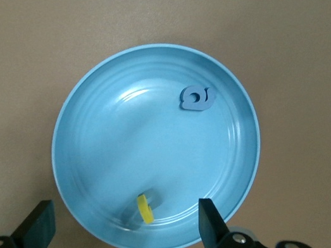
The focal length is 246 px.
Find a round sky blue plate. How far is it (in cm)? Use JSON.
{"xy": [94, 157], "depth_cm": 23.9}
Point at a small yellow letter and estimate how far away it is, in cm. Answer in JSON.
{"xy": [143, 207], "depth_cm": 23.2}
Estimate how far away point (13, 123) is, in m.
0.23
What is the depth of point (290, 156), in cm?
27.9
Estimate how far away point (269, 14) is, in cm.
25.9
